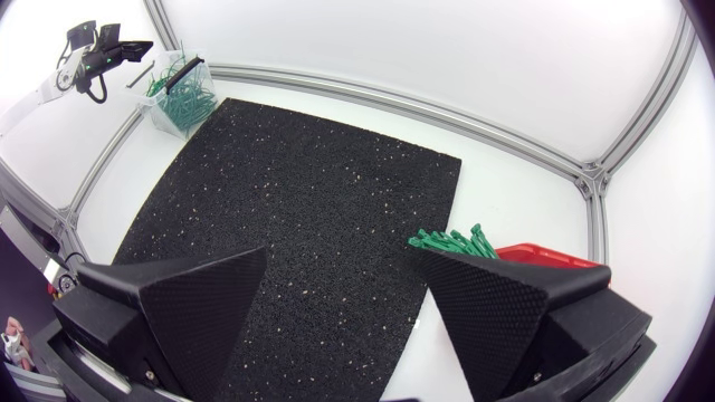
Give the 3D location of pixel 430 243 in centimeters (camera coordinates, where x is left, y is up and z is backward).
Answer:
(-10.1, -6.7, -28.9)

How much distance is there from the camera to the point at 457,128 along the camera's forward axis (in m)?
0.503

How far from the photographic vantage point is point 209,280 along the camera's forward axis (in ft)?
0.203

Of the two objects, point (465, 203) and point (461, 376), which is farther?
point (465, 203)

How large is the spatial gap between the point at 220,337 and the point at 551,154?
2.073 feet

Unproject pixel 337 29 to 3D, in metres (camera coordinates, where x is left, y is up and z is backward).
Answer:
(0.019, 0.337, -0.463)

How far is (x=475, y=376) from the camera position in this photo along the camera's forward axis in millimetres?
57

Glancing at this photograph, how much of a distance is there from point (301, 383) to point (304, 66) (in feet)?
2.188

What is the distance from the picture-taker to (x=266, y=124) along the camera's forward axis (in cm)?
53.4

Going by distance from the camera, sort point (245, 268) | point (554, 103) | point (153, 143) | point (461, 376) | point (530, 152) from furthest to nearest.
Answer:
1. point (153, 143)
2. point (530, 152)
3. point (554, 103)
4. point (461, 376)
5. point (245, 268)

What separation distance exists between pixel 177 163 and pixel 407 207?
0.514m

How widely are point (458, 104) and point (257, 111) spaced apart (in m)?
0.463

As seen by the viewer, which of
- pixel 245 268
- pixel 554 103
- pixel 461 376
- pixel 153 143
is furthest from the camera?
pixel 153 143

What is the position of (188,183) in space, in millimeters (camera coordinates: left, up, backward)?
(339, 10, -467)

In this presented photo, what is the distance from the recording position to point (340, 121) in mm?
541

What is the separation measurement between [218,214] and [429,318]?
401mm

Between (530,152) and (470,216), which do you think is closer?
(470,216)

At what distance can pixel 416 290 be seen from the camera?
34.4cm

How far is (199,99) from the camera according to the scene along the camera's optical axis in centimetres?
52.7

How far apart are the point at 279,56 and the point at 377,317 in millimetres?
630

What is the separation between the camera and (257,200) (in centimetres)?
43.7

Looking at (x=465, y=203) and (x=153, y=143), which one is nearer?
(x=465, y=203)

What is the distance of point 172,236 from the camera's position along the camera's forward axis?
407mm
